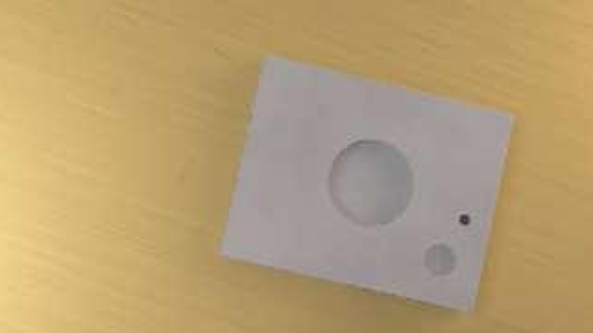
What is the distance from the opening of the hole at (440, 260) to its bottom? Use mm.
3 mm.

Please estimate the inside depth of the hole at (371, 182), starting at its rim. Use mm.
6 mm.

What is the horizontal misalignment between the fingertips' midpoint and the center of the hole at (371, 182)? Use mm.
85 mm.

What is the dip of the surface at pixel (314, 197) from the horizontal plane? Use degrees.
0 degrees.

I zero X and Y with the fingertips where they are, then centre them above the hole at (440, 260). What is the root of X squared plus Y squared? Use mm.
94 mm.

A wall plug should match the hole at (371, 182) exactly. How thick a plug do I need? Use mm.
35 mm.

